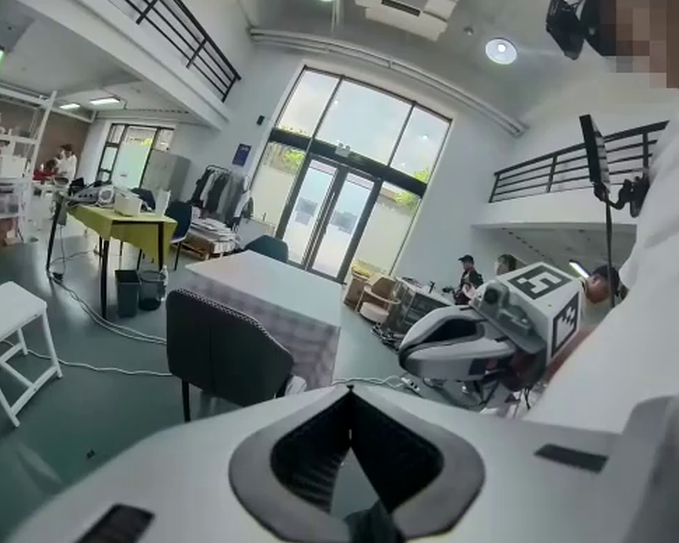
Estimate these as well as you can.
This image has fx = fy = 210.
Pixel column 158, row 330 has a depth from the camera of 127.6 centimeters.
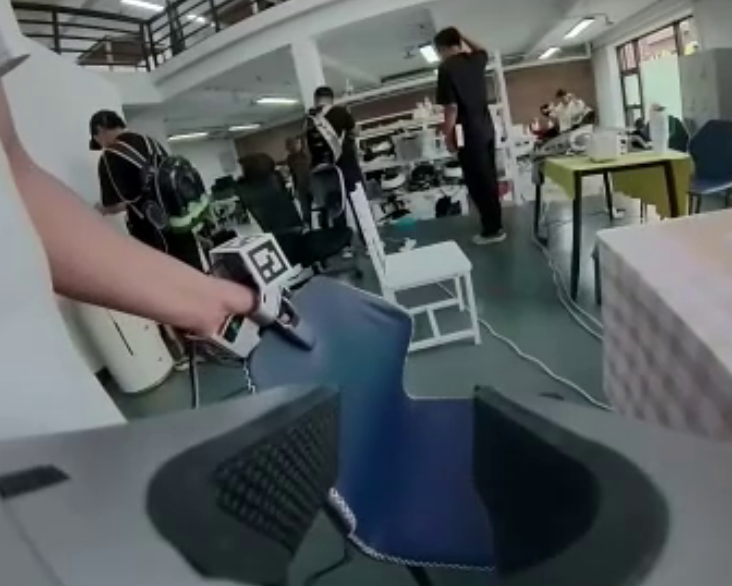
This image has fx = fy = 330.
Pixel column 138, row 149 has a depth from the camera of 157.8 centimeters.
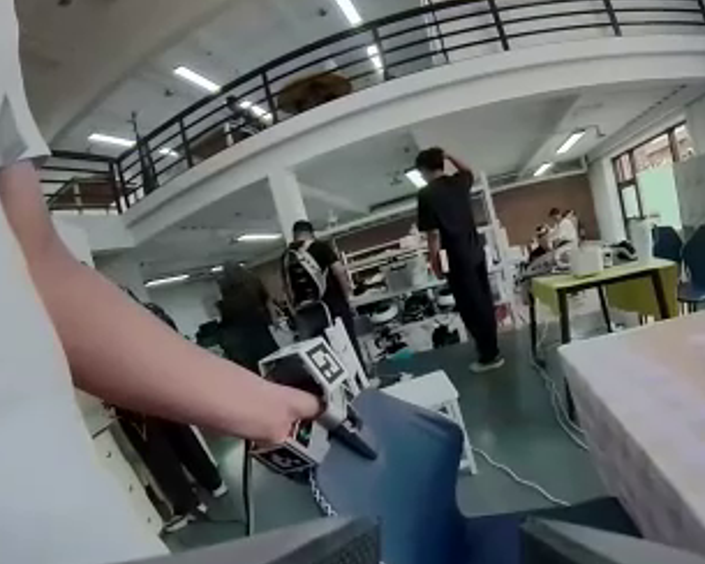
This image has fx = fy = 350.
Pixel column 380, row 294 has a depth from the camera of 400.6 centimeters.
